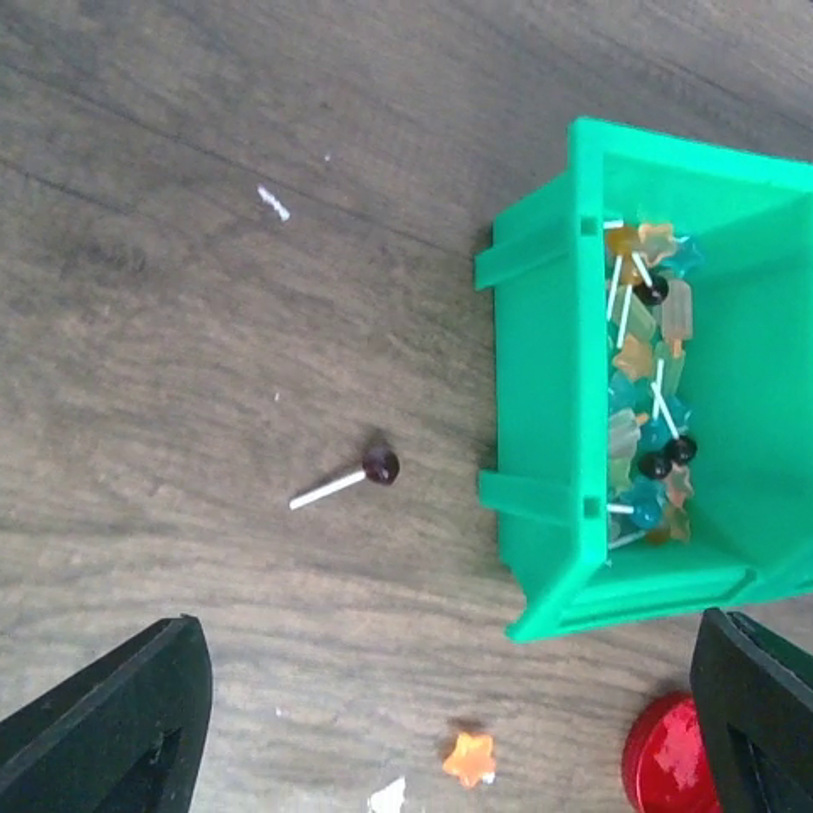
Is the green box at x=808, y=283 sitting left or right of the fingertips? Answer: right
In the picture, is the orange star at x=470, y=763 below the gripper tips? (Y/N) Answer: Y
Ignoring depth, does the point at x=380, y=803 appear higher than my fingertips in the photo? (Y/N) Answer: N
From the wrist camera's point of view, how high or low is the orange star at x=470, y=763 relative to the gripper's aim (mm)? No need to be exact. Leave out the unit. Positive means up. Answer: -173
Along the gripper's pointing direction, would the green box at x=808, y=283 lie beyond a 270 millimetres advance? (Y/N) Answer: N
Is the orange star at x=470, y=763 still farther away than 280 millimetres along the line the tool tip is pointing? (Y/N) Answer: N
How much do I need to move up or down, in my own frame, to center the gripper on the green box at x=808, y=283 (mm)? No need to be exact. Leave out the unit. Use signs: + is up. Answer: +9
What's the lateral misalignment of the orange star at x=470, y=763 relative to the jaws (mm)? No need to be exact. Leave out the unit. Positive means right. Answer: +8
